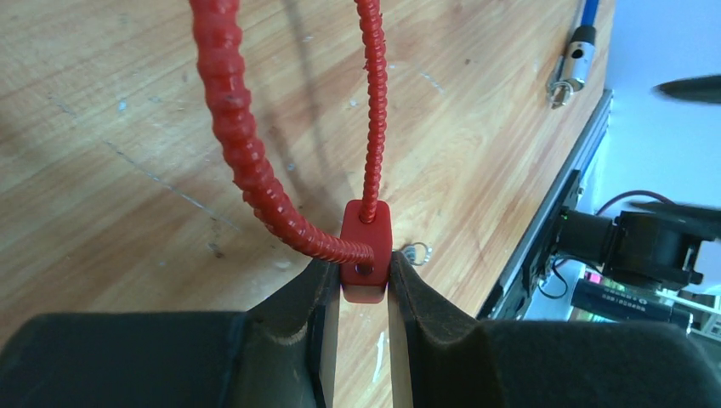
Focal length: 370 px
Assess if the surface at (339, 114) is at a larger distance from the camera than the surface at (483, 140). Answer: no
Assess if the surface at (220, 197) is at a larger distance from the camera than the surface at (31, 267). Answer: yes
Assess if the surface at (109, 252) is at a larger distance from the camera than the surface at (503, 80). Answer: no
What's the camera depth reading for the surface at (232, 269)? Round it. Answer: 0.13 meters
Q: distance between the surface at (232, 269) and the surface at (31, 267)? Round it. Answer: 0.05 meters
